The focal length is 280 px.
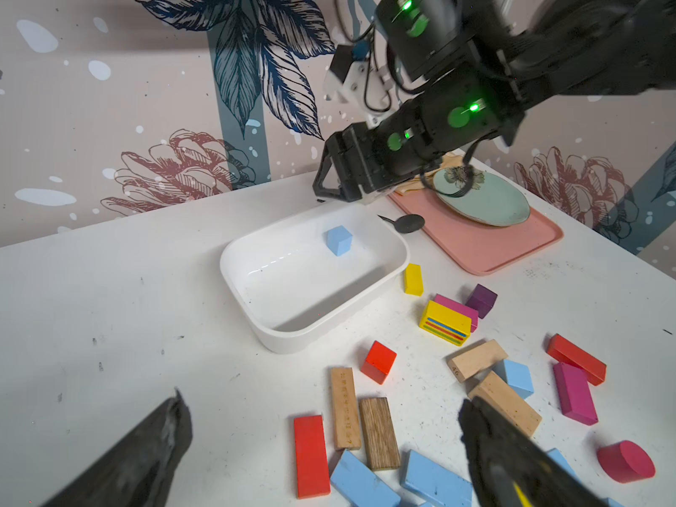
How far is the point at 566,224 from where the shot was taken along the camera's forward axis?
0.632 meters

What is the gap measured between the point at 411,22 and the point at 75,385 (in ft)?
1.481

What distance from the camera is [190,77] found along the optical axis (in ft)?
1.417

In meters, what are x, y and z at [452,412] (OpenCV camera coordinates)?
(0.129, 0.169, 0.336)

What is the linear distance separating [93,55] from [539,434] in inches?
27.54

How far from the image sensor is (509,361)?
1.168ft

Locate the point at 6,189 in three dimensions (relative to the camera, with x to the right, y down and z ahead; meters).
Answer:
(-0.470, -0.084, 0.372)

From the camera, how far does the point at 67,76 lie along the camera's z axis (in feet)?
1.143

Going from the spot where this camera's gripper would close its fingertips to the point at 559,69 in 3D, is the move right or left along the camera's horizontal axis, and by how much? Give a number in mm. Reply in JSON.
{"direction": "right", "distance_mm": 142}

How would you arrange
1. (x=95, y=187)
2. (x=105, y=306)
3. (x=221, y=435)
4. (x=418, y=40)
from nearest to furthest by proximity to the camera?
1. (x=418, y=40)
2. (x=221, y=435)
3. (x=105, y=306)
4. (x=95, y=187)

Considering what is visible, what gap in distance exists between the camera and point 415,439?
0.311 metres

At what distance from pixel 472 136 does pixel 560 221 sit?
0.539 m

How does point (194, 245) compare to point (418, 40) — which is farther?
point (194, 245)

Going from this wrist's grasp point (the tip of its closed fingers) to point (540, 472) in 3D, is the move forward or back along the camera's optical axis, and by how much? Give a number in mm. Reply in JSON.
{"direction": "back", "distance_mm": 29}

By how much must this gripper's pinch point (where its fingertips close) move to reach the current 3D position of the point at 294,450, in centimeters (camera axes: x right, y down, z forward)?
(-3.9, 13.6, 19.0)

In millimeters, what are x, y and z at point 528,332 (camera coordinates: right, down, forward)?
(272, 106, 428)

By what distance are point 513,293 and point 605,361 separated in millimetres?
130

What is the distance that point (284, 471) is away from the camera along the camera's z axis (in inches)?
10.77

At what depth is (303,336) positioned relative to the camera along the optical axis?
1.029 ft

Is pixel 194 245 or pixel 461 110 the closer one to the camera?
pixel 461 110

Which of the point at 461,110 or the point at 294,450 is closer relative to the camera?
the point at 461,110

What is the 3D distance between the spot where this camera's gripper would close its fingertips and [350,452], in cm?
22.6

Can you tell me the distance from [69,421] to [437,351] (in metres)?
0.414

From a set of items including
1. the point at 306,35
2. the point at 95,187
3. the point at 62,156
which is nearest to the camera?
the point at 62,156

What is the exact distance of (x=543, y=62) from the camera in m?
0.184

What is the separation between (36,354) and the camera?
0.305 metres
